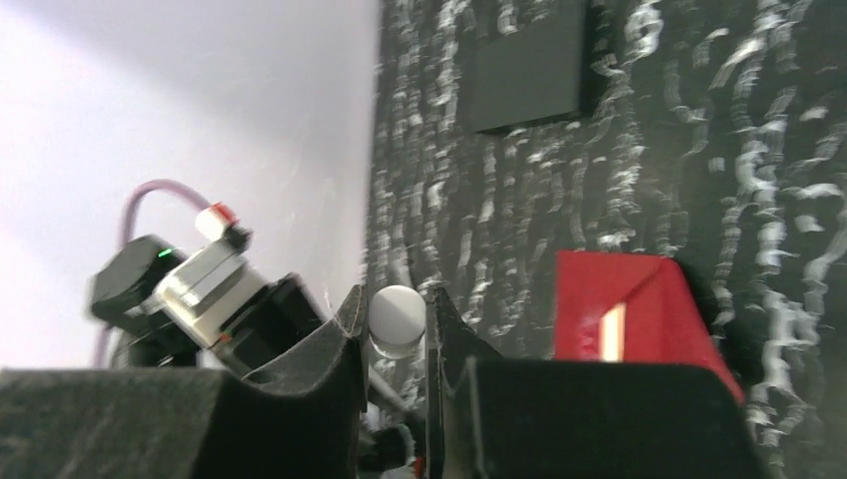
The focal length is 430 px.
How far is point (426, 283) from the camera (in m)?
0.671
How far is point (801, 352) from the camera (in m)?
0.271
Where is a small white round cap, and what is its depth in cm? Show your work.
Pixel: (398, 306)
Edge pixels: (397, 285), (397, 358)
Span in the image = 358 − 285 = 73 px
Physical span ≈ 2.4 cm
Distance = focal length × physical span ÷ span in the image = 430 × 2.4 ÷ 73 = 14.1 cm
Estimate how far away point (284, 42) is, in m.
0.782
